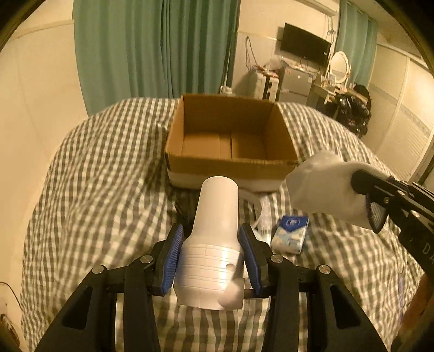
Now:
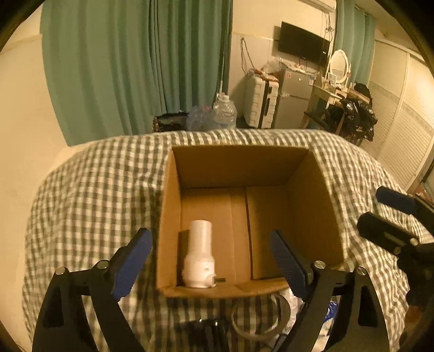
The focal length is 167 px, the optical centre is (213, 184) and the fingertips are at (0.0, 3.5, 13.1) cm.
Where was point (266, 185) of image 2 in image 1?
[247, 132]
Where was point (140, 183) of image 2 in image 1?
[156, 123]
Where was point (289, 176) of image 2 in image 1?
[264, 126]
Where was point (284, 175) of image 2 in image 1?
[260, 124]
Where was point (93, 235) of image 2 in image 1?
[117, 151]
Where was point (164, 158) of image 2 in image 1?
[174, 111]
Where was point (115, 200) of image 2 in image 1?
[137, 132]
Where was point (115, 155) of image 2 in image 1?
[140, 106]
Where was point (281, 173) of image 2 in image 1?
[257, 123]
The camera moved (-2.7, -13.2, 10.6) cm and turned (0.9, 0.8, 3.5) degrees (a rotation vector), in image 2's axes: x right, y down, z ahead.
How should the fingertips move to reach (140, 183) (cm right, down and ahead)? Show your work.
Match in image 1: (156, 123)
Lens distortion: too large to triangulate
Depth by eye: about 26.5 cm
Right of the camera: about -12.3 cm
Down from the camera: about -0.2 cm
From the fingertips = (right, down, depth) - fingertips = (-12.3, -0.2, 26.5) - (0.0, 3.5, 13.1) = (-12.3, -3.7, 13.4) cm
Between the fingers? no
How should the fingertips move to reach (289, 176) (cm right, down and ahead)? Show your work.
Match in image 1: (264, 126)
Lens distortion: too large to triangulate
Depth by eye: about 28.5 cm
Right of the camera: about 13.9 cm
Down from the camera: about -1.4 cm
From the fingertips = (right, down, depth) - fingertips = (13.9, -1.4, 28.5) - (0.0, 3.5, 13.1) = (13.9, -4.9, 15.4) cm
Between the fingers? no
